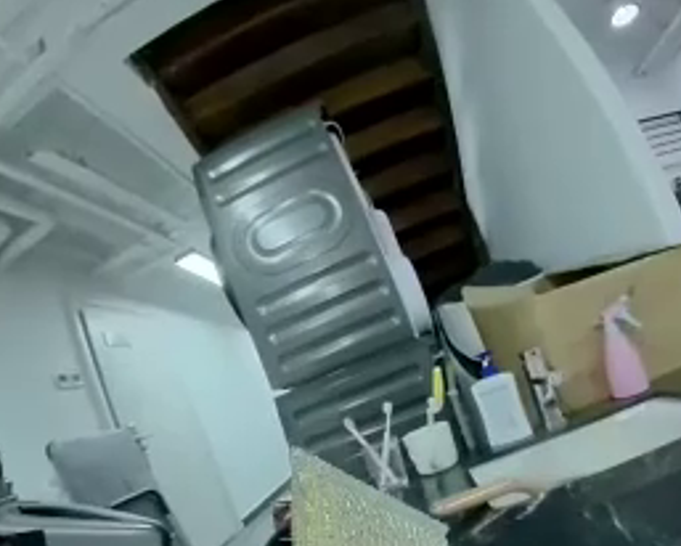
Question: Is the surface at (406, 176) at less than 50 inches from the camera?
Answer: No.

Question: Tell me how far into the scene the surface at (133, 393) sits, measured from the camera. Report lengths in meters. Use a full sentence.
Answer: The surface at (133, 393) appears at a camera distance of 2.617 meters.

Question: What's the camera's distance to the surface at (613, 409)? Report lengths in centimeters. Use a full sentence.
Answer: The range from the camera to the surface at (613, 409) is 69.7 centimeters.

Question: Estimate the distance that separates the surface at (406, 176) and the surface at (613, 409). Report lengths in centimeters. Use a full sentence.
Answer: The distance separating the surface at (406, 176) and the surface at (613, 409) is roughly 199.8 centimeters.

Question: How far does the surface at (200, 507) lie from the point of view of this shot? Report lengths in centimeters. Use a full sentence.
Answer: In camera coordinates, the surface at (200, 507) has a depth of 259.2 centimeters.

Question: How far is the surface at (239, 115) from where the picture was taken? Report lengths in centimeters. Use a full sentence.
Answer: The z-distance from the camera to the surface at (239, 115) is 207.3 centimeters.

